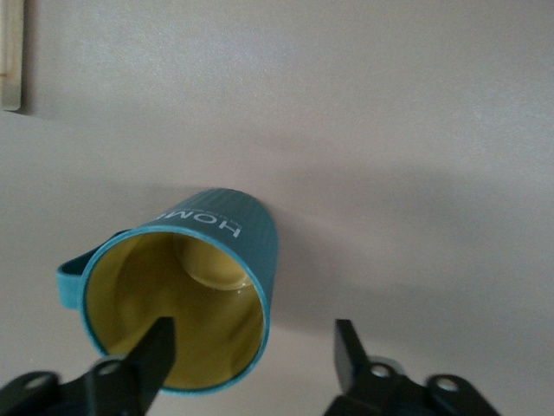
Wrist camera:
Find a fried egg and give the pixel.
can't see any fried egg
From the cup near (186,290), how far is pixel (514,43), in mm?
about 250 millimetres
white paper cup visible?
no
